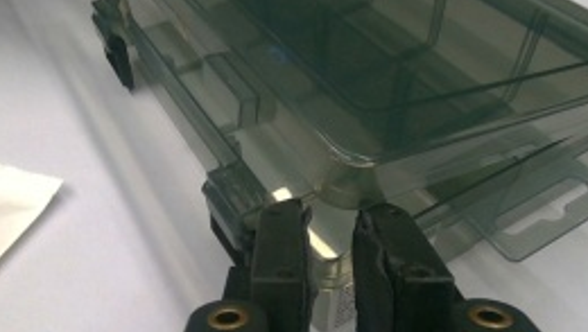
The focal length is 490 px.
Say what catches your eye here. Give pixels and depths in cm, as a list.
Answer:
- box (399, 62): 22.5 cm

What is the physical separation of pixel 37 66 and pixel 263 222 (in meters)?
0.199

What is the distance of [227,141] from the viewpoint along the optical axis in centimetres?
12.8

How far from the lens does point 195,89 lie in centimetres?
15.1

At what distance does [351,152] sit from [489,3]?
145 millimetres

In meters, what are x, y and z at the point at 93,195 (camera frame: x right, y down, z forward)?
(-0.074, 0.011, 0.181)

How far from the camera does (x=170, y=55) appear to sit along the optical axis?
0.552 feet

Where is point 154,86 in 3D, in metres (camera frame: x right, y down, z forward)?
(-0.062, -0.035, 0.220)

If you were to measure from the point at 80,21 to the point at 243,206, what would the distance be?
0.663 feet

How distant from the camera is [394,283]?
0.236 feet

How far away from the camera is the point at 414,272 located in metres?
0.072

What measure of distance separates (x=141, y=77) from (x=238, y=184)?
5.15 inches

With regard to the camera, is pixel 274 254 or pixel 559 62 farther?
pixel 559 62

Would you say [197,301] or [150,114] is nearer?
[197,301]

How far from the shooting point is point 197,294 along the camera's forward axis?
0.152 metres

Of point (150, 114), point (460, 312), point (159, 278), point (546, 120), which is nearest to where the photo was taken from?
point (460, 312)

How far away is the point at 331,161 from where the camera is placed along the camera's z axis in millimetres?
89

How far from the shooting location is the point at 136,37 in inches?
7.56
